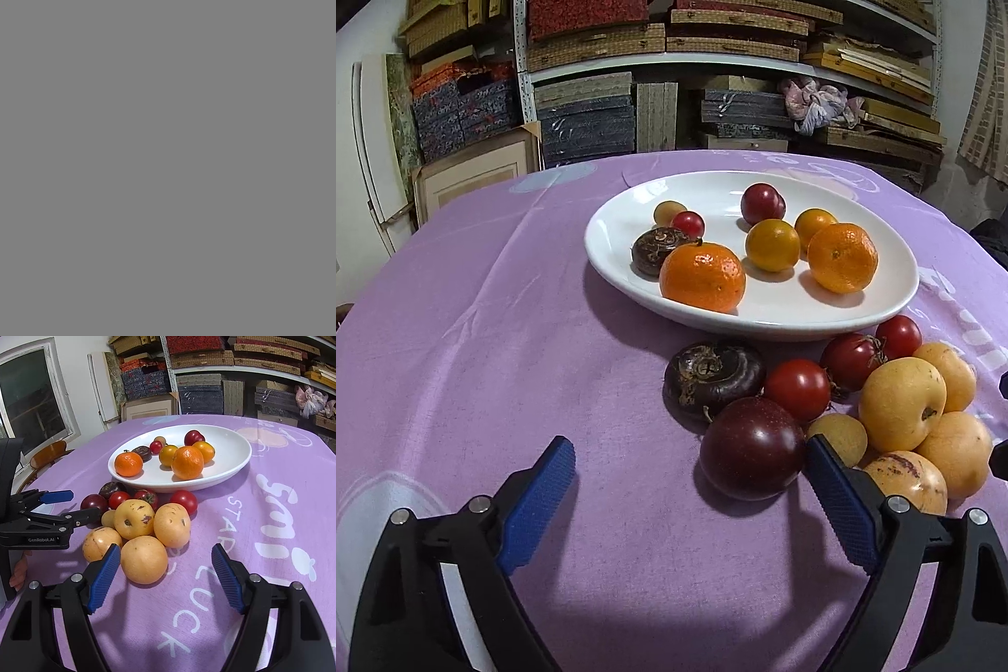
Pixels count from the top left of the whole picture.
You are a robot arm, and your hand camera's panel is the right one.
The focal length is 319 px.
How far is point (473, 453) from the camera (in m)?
0.132
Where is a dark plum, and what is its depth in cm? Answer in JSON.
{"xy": [754, 447], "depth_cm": 10.6}
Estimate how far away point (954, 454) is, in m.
0.101
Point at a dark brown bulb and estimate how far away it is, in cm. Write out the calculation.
Location: (713, 372)
Opposite edges: (669, 401), (755, 350)
Size in the image = sqrt((755 - 669)^2 + (401 - 350)^2) = 100 px
Real size: about 4.7 cm
Distance = focal length * real size / size in the image = 319 * 4.7 / 100 = 15.0 cm
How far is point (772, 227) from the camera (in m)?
0.202
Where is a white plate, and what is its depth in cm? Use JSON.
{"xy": [705, 191], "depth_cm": 30.2}
